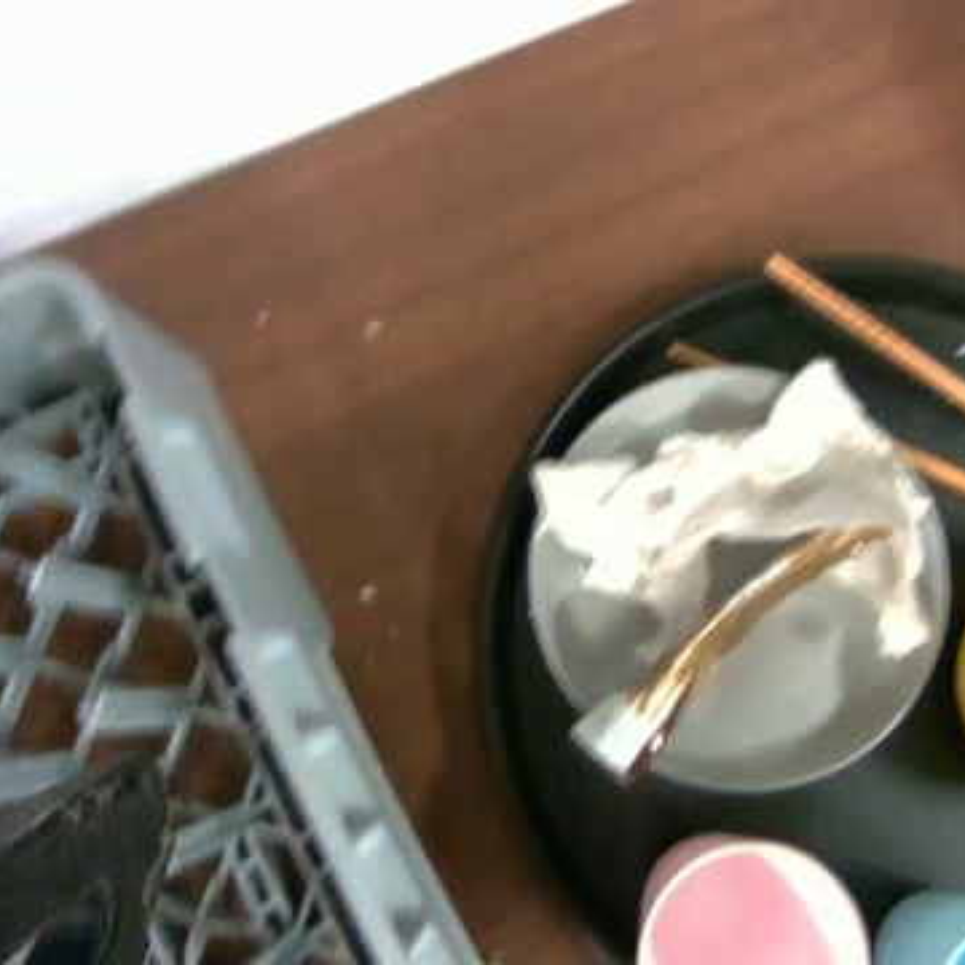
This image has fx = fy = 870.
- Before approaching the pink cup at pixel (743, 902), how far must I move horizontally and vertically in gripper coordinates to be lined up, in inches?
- 2.1 inches right; 7.6 inches down.
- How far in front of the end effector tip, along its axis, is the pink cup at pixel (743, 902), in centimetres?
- 13.8 centimetres.
